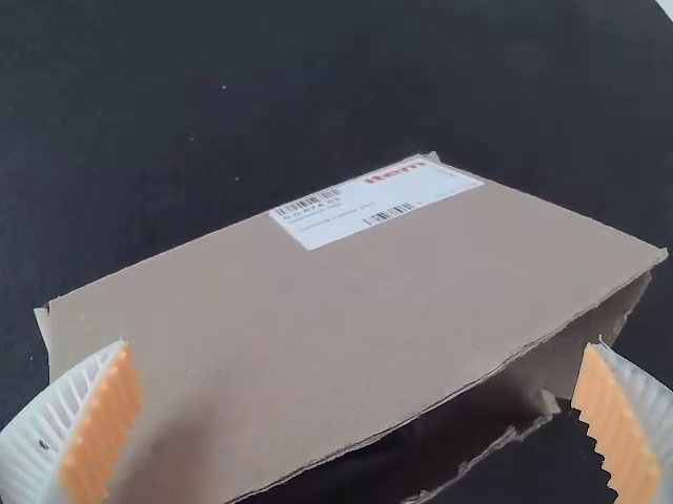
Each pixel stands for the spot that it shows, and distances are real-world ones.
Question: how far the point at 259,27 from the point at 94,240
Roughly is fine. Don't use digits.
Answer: Seventeen centimetres.

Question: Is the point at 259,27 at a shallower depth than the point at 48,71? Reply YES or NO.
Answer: NO.

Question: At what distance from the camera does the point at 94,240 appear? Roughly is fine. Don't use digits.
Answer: Twenty-eight centimetres.

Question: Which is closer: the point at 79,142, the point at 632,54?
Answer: The point at 79,142.

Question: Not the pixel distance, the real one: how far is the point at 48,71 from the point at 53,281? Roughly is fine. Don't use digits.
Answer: Fourteen centimetres.

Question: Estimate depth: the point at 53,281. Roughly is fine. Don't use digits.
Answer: Twenty-seven centimetres.

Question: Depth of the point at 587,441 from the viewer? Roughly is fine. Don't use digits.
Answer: Thirty-two centimetres.

